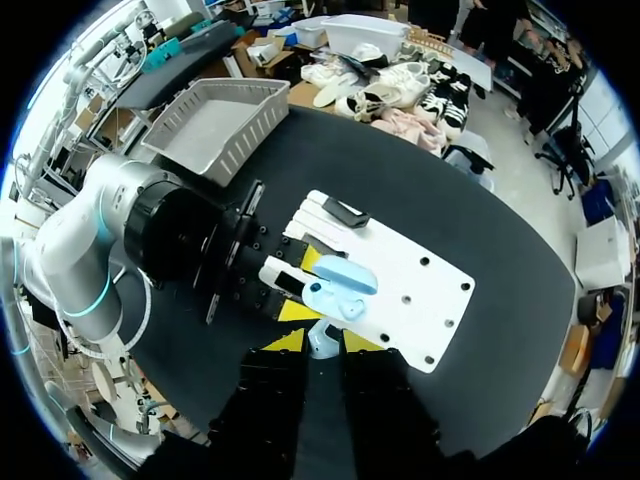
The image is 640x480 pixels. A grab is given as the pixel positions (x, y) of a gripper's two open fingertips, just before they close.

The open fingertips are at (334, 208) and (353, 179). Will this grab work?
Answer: No

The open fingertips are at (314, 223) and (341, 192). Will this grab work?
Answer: Yes

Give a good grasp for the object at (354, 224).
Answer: [[338, 230], [352, 206]]

